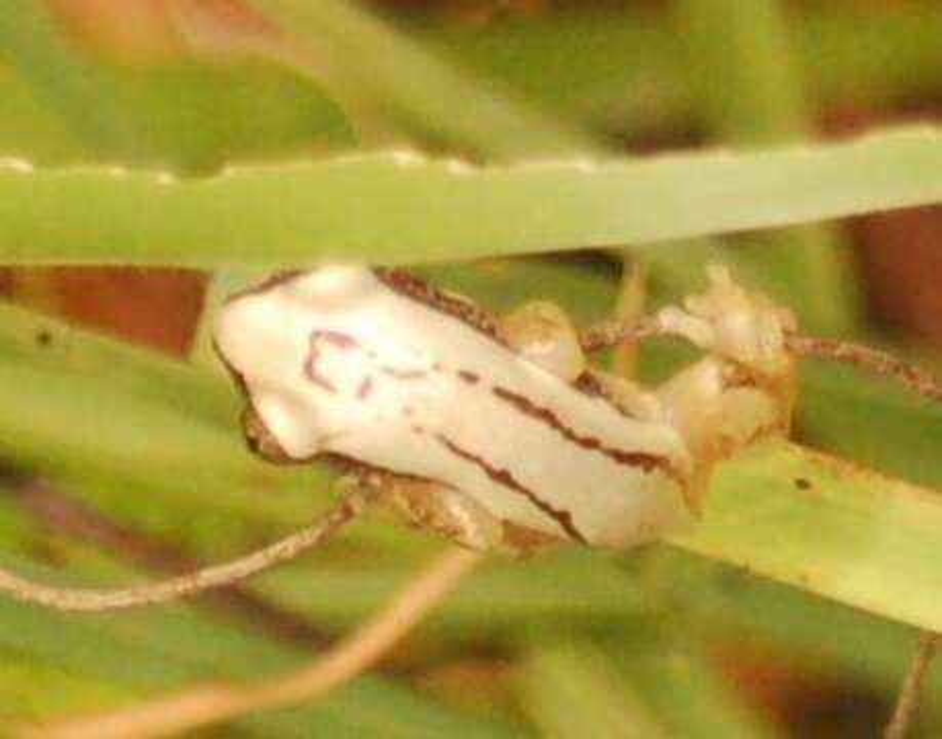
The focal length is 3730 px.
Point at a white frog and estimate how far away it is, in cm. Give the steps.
Position in the image: (499, 405)
Opposite edges: (228, 368), (787, 430)
Apparent span = √((787 - 228)² + (430 - 368)²) = 562 px
Physical span ≈ 2.3 cm
Depth = focal length × physical span / apparent span = 3730 × 2.3 / 562 = 15.3 cm
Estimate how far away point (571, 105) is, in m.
0.22
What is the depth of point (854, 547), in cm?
16.3
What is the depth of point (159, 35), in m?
0.21
